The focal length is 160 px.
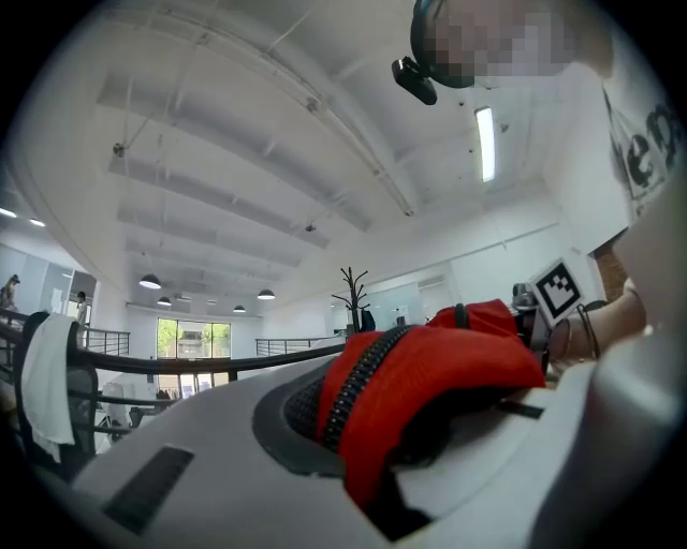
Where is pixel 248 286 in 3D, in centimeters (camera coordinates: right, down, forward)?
(-395.9, 48.0, 600.1)

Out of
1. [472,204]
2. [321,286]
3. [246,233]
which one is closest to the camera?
[472,204]

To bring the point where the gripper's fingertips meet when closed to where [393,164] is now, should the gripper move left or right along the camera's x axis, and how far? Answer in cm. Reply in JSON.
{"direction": "right", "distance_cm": 72.2}

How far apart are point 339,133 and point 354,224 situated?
2141 mm

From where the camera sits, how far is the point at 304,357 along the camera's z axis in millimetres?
1254

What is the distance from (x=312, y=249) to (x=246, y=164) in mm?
3186

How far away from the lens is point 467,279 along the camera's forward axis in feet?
9.04

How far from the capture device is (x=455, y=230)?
9.252 ft

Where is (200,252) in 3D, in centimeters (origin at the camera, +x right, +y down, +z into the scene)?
(-438.4, -68.2, 388.4)

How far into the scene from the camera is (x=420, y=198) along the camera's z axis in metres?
3.08

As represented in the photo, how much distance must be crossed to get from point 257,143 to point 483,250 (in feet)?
14.18

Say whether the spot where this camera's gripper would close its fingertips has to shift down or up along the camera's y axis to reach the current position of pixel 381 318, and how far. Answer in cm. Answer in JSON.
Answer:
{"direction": "down", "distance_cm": 146.7}

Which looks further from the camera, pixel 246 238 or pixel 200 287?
pixel 200 287

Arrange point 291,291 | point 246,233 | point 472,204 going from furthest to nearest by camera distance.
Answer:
1. point 291,291
2. point 246,233
3. point 472,204

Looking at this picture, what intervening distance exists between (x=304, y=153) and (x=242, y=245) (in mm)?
3370

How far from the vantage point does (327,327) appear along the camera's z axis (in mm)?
4781

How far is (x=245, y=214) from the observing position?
3.10 meters

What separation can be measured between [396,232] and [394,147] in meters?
1.91

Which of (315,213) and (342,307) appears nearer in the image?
(315,213)

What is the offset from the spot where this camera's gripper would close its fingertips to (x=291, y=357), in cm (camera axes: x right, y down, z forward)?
(-43.9, 60.3, 105.6)

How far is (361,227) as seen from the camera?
3.88 metres

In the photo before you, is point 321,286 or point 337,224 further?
point 321,286

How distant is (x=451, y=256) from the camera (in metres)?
2.85

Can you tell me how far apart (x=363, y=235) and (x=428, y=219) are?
166.4 cm

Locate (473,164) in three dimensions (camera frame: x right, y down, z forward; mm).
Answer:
(2261, -1959, 2075)

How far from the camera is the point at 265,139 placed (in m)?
1.78

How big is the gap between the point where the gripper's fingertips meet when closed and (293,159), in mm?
2937
